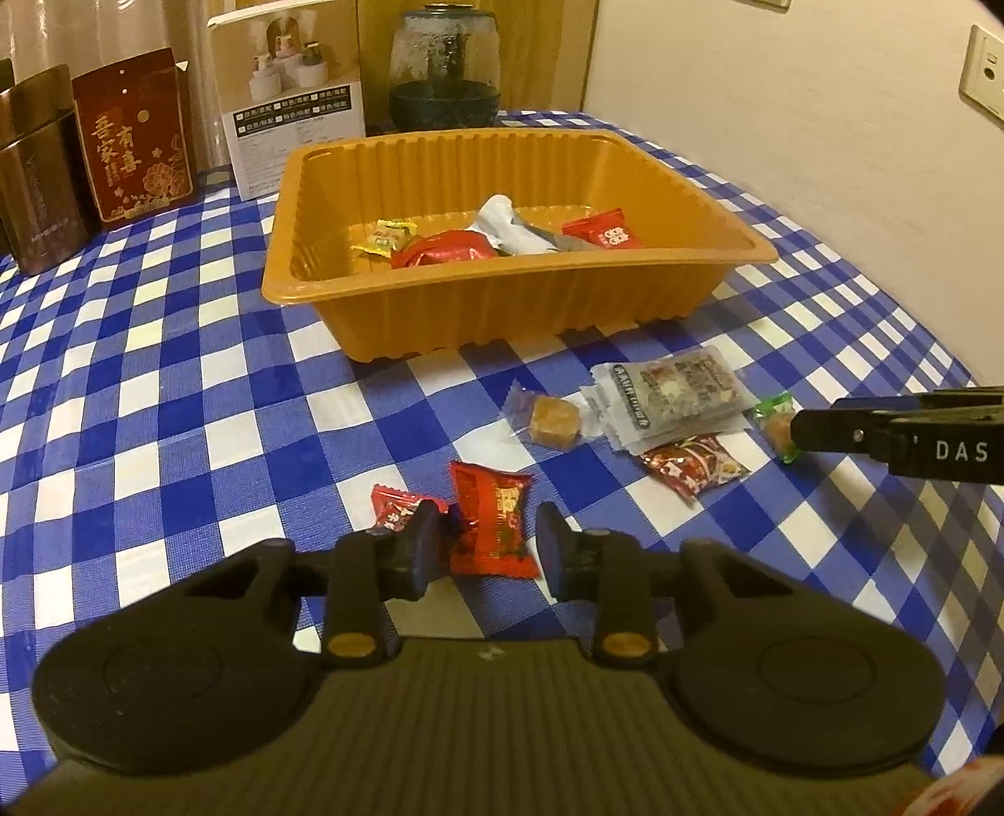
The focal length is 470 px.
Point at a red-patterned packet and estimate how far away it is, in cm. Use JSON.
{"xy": [489, 497], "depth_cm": 17.0}
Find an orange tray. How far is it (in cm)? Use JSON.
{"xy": [430, 179], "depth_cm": 33.3}
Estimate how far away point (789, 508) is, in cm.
18.8
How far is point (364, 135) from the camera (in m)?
0.39
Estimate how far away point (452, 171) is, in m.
0.34
